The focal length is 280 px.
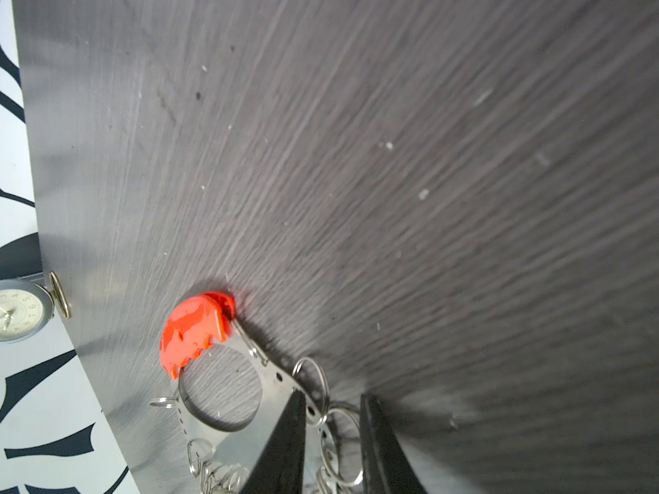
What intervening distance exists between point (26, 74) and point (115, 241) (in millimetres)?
197

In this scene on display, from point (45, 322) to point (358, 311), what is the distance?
1.903 feet

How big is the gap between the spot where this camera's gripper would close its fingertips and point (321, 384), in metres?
0.015

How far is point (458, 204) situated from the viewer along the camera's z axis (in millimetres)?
63

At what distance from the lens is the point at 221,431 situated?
0.174m

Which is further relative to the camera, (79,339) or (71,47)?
(79,339)

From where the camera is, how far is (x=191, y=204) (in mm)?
137

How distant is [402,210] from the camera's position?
0.072m

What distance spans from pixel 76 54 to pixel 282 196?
197 millimetres

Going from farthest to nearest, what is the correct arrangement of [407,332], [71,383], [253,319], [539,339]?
[71,383]
[253,319]
[407,332]
[539,339]

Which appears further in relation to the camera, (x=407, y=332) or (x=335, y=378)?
(x=335, y=378)

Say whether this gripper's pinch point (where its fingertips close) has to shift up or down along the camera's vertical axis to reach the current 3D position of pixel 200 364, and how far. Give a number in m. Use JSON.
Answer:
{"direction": "down", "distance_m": 0.019}

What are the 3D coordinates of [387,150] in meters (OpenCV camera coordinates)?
(0.015, -0.023, 0.071)

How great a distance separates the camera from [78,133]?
218 mm

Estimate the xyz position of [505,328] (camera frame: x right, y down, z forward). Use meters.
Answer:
(0.041, 0.018, 0.063)

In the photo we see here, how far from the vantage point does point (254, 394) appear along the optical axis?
0.143 metres

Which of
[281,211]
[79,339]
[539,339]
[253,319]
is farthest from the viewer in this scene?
[79,339]

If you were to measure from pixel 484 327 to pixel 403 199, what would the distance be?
35mm

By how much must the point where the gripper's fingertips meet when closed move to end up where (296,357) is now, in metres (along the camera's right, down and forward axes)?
(-0.014, -0.009, 0.020)

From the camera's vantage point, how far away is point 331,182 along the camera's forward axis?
0.083m

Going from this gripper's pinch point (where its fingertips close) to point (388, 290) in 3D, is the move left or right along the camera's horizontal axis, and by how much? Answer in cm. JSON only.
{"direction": "right", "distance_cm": 1.7}

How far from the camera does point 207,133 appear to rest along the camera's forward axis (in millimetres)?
116

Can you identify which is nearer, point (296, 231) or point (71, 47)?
point (296, 231)

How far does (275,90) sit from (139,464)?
1.771 feet

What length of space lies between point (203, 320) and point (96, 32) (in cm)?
16.3

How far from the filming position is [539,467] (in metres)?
0.065

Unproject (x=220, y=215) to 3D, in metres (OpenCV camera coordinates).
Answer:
(-0.048, -0.013, 0.124)
